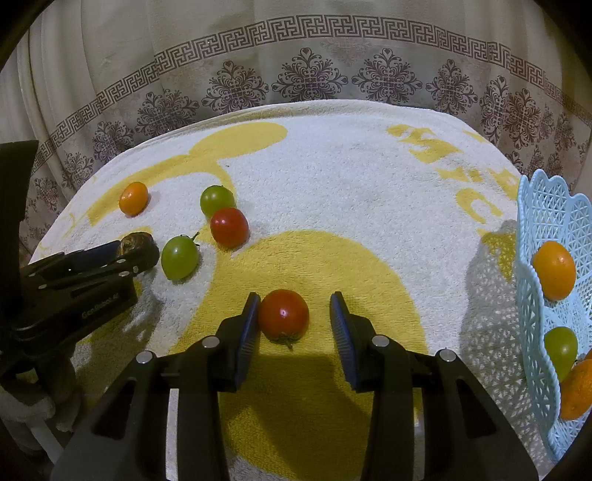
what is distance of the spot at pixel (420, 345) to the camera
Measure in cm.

9.6

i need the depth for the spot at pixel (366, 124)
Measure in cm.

25.5

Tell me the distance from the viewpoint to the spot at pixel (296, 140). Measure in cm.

26.3

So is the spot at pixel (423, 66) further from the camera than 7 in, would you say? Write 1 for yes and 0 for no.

1

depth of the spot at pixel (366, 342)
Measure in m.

0.081

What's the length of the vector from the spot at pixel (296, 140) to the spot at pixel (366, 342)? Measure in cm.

24.8

